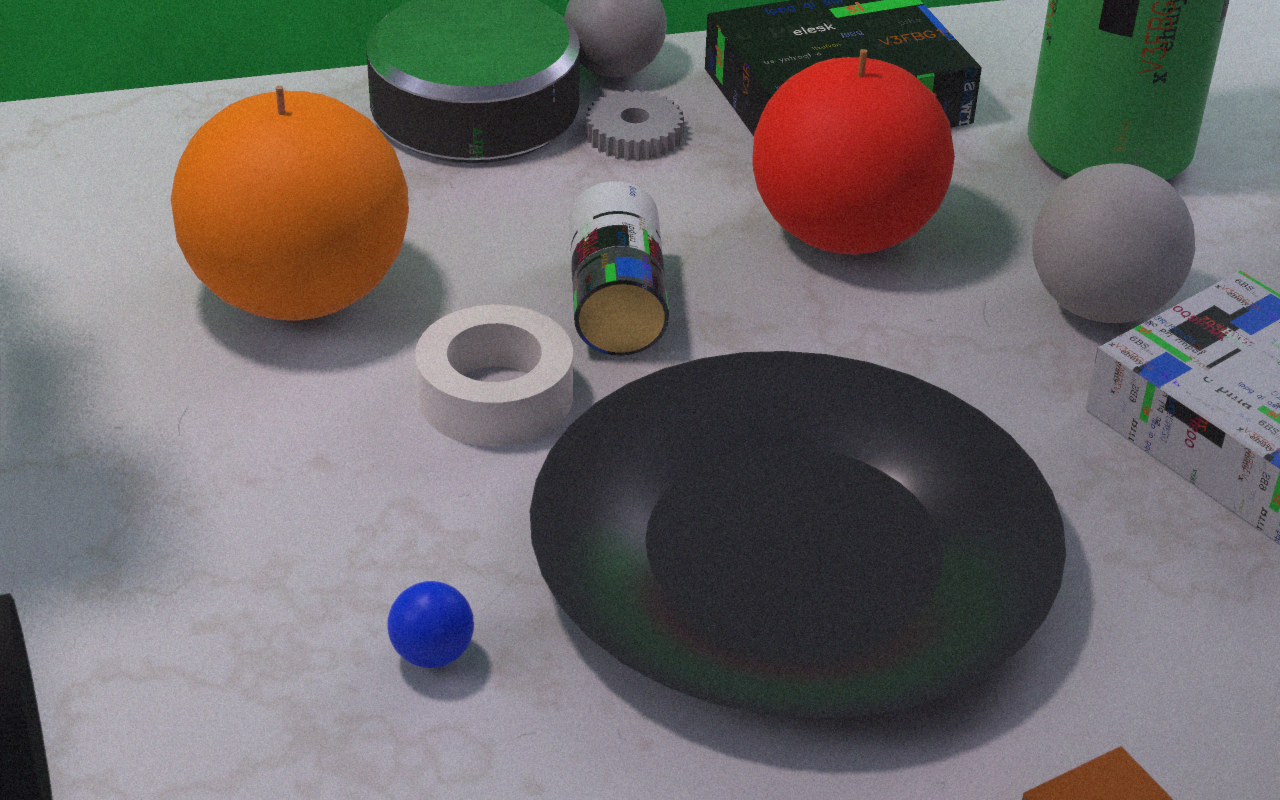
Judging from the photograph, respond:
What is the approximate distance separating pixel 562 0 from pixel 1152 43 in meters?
0.495

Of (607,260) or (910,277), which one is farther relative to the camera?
(910,277)

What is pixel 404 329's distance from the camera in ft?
2.454

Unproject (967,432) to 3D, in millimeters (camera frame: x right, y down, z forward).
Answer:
(107, 11, 690)

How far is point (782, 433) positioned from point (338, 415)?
150 millimetres

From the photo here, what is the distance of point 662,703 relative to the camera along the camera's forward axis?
2.016ft

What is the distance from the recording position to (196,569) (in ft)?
2.141

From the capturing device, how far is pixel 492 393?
692 millimetres

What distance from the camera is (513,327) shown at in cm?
72.1

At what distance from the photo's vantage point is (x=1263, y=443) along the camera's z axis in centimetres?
66.7

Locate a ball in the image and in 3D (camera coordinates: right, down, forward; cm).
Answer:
(430, 624), at (-6.0, 6.5, 60.7)

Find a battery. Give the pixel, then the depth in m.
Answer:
(617,269), 0.723 m

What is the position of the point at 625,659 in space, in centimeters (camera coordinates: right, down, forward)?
(-0.4, 7.5, 60.6)

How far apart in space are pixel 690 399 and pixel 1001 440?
4.06 inches

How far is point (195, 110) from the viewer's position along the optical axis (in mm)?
856

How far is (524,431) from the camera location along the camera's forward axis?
2.295 feet

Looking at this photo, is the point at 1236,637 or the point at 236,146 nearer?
the point at 1236,637

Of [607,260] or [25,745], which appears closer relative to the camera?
[25,745]

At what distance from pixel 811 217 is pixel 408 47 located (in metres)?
0.185
